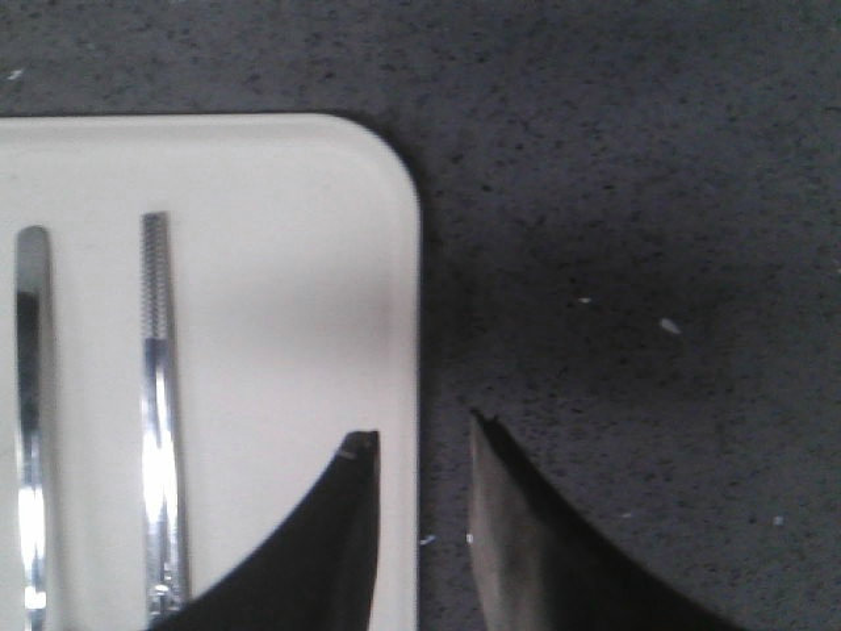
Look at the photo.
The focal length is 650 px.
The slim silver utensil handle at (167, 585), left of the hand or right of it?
left
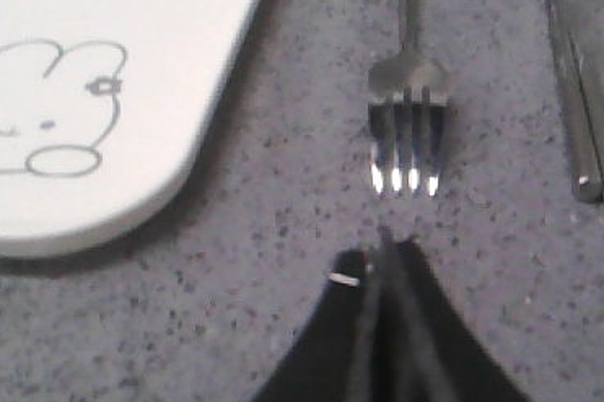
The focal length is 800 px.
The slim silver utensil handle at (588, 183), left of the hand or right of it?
right
